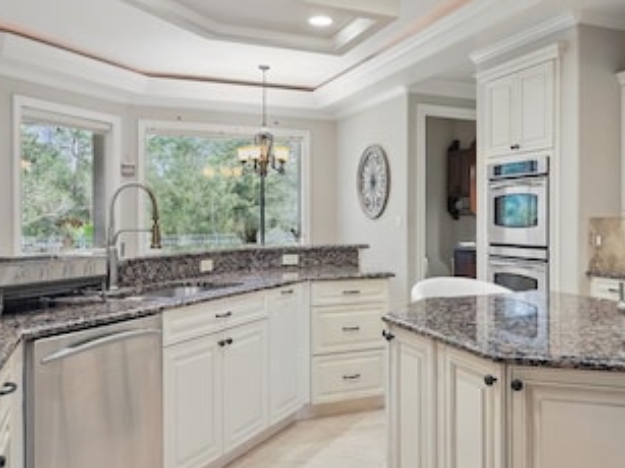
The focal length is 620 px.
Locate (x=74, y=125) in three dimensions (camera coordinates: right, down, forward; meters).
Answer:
(-2.21, -1.04, 6.24)

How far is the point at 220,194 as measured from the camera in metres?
7.31

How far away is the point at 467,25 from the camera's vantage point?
4188mm

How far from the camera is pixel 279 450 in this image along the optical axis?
372cm

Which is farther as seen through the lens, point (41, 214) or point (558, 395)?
point (41, 214)

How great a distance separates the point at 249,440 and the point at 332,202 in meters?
4.20

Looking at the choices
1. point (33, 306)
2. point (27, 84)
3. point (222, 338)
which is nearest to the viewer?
point (33, 306)

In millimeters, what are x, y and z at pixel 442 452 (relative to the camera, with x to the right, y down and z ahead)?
(440, 729, 2050)

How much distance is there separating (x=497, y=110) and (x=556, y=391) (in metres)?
3.22

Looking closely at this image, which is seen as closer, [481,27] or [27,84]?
[481,27]

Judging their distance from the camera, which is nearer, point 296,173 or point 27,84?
point 27,84

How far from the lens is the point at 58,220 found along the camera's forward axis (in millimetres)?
6138

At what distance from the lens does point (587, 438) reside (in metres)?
1.64

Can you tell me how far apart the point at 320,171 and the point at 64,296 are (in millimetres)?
4613

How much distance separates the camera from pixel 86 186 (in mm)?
6488

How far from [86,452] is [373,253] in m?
4.30

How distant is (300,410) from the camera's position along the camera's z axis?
4228 millimetres

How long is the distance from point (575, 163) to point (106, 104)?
4669 mm

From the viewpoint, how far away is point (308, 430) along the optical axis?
4052 millimetres

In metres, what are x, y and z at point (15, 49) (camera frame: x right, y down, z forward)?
(-2.31, -1.46, 5.27)

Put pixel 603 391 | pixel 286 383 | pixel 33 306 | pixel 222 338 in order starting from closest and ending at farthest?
pixel 603 391 → pixel 33 306 → pixel 222 338 → pixel 286 383

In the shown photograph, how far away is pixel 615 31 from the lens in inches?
155

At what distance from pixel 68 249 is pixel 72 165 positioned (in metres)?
0.80
